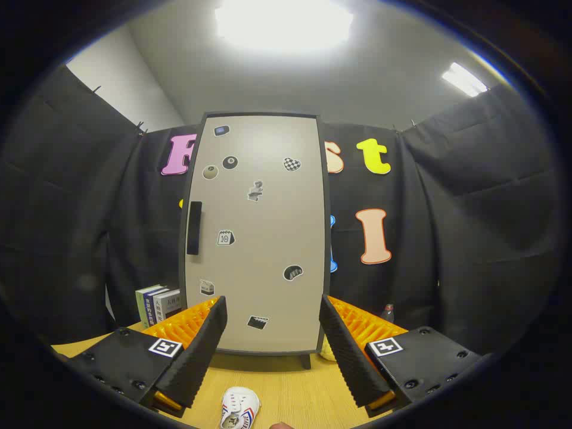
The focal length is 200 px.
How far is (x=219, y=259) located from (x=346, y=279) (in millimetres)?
661

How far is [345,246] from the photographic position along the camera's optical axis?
2.887 ft

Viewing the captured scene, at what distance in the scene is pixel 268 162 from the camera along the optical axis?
0.492m

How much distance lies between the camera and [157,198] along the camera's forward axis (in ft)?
3.071

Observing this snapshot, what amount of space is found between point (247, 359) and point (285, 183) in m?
0.621

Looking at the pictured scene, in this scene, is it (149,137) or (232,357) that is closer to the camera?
(232,357)

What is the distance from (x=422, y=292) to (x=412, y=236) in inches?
13.07

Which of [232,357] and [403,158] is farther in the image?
[403,158]

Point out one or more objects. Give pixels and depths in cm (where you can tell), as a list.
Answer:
- shoe cabinet (260, 238): 45.0 cm
- wooden table (290, 381)
- black handle (194, 228): 42.1 cm
- small white shoe (239, 407)
- small bottle (387, 312)

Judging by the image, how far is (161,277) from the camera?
0.817m

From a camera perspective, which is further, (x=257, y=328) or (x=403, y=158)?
(x=403, y=158)

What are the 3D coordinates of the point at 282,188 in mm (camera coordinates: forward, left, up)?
(480, 8, 74)

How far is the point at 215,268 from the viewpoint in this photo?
0.425 metres

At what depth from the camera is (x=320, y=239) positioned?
459 mm

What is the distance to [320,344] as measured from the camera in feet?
1.305

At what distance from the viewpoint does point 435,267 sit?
0.720 meters

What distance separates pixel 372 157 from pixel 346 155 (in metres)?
0.146

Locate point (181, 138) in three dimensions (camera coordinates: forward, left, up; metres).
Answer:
(1.044, 0.666, 0.574)
